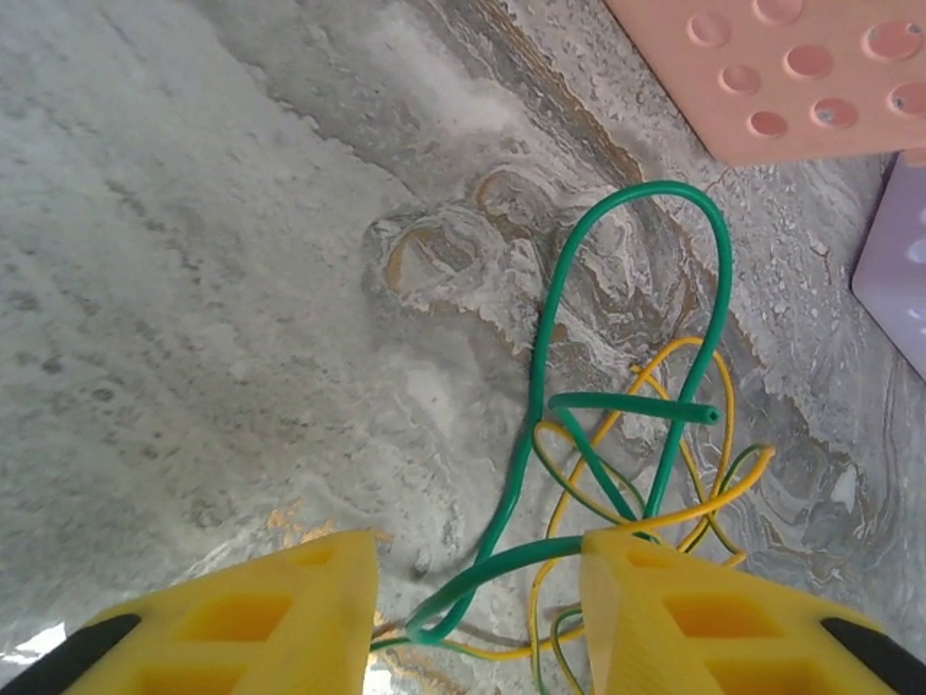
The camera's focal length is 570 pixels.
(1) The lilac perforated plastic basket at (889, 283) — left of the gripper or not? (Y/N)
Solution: N
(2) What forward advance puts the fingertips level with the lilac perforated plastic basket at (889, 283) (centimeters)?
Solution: About 12.2 centimeters along the axis.
